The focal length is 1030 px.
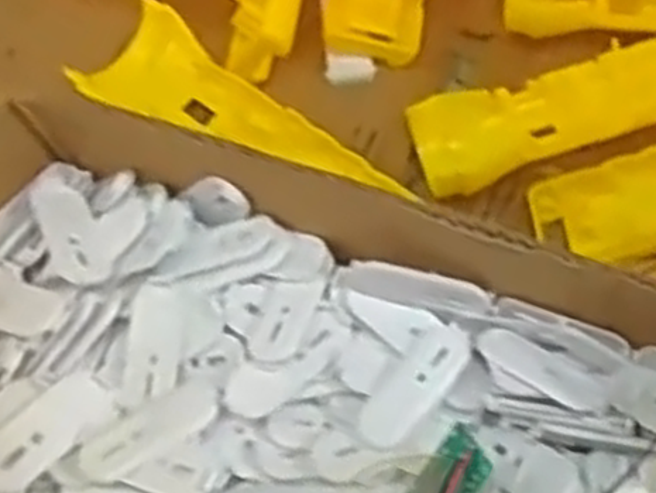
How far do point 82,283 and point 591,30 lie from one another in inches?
9.48

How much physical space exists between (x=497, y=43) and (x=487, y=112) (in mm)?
50

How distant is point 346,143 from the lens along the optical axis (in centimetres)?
46.1

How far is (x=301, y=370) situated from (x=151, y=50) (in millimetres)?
190

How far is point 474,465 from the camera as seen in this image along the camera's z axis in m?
0.333

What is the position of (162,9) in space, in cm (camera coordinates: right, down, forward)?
(-7.1, -10.4, 47.5)

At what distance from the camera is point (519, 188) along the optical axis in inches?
17.24

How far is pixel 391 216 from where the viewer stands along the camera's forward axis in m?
0.352

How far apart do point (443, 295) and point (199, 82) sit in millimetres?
168

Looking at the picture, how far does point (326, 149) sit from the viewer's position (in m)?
0.447

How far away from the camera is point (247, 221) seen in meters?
0.395

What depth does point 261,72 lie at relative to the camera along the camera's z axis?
0.478 meters

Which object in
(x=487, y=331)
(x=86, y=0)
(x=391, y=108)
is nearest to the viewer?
(x=487, y=331)

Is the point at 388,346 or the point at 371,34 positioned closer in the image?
the point at 388,346

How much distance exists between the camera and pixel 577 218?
0.418m

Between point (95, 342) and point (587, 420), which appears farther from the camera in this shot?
point (95, 342)

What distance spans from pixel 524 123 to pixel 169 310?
16.7 centimetres

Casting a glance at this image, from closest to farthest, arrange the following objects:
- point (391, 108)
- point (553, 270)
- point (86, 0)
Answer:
point (553, 270)
point (391, 108)
point (86, 0)

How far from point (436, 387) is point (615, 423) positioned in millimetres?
63

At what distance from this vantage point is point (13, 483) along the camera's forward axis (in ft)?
1.206

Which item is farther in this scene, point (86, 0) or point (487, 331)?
point (86, 0)

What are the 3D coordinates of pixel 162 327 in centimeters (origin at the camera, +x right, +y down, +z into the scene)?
(-5.8, 2.9, 38.7)

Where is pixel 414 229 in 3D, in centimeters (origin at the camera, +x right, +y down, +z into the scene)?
(2.9, -0.6, 35.0)
